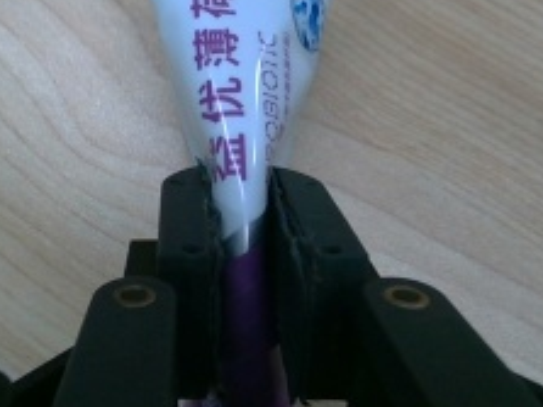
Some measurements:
- Which has more distance from the camera: point (x=337, y=325) or point (x=346, y=96)? Answer in a sentence.
- It would be point (x=346, y=96).
- What's the range from the camera to point (x=300, y=232)? Answer in a sentence.
- I'd say 8.3 cm.
- How far off is point (x=495, y=201) from whoever took this picture? Answer in a sentence.
- That's 13.5 cm.
- Length of the straight line joining point (x=346, y=96) and point (x=495, y=201)? Tell me briefly.
- Looks like 4.3 cm.
- Let me know the depth of point (x=325, y=42). Tell me briefly.
- 13.7 cm or so.
- depth of point (x=137, y=118)
Answer in a sentence.
- It's roughly 12.9 cm from the lens.
- How much is the distance from point (x=300, y=232) to point (x=473, y=32)? Tell me briefly.
- roughly 8.9 cm
